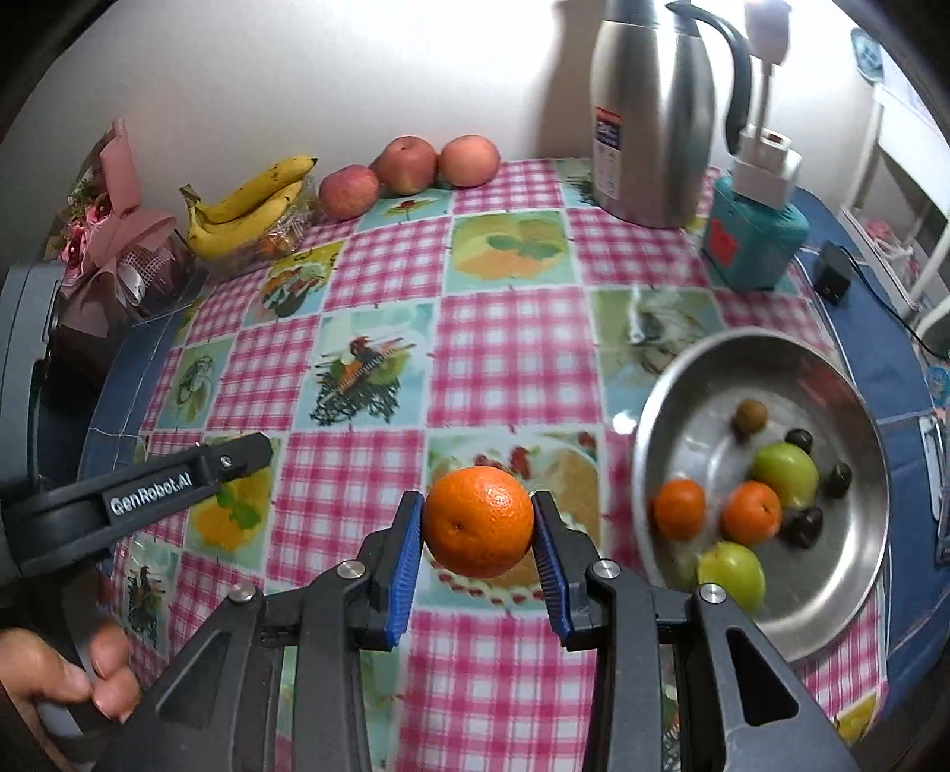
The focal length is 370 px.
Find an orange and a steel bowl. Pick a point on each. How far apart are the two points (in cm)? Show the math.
Orange: pixel (476, 515), depth ≈ 9.9 cm
Steel bowl: pixel (740, 357), depth ≈ 21.1 cm
Offset across the image ≈ 20.4 cm
Depth offset = 21.1 - 9.9 = 11.2 cm
Straight-line distance = √(offset across the image² + depth offset²) = √(20.4² + 11.2²) = 23.3 cm
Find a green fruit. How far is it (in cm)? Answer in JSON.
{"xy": [779, 465], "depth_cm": 16.4}
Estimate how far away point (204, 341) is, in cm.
36.4
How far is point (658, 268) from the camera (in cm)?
28.1
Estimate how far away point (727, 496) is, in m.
0.194
